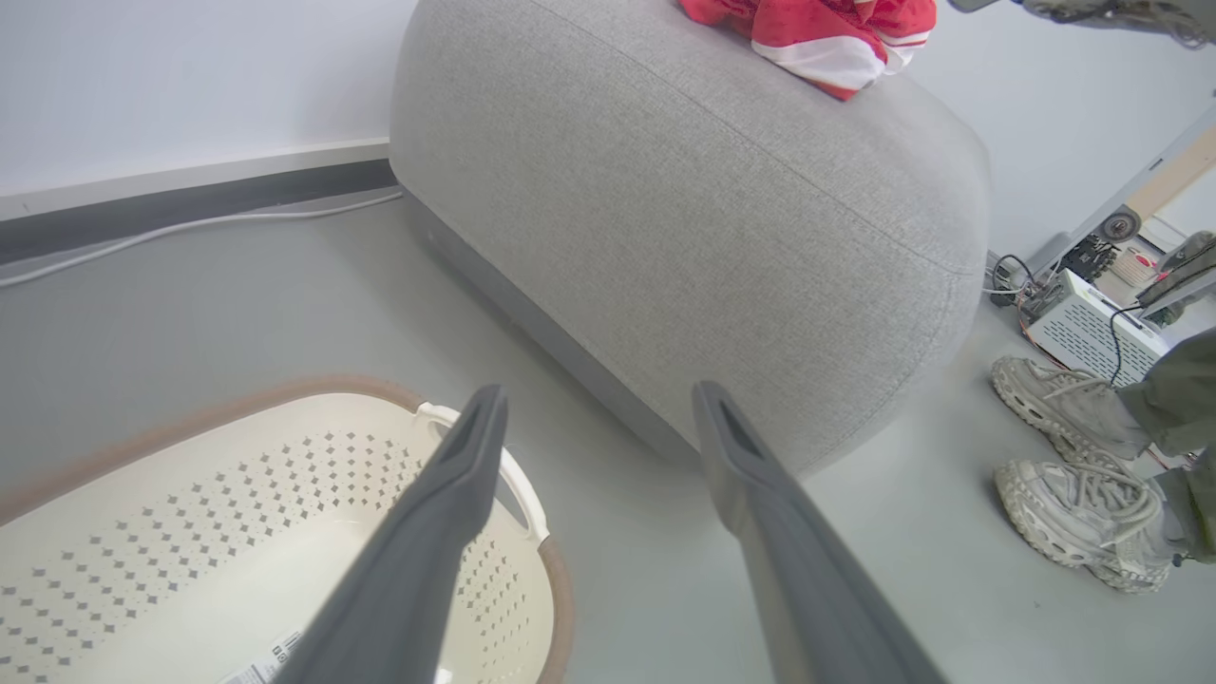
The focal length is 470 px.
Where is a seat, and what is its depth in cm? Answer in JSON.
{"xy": [684, 208], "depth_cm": 33.0}
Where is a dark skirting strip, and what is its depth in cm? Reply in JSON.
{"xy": [190, 204], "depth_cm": 50.2}
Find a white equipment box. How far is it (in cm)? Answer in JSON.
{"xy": [1092, 333], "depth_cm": 109.0}
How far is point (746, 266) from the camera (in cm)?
31.9
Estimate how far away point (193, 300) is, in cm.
44.7
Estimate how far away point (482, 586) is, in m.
0.310
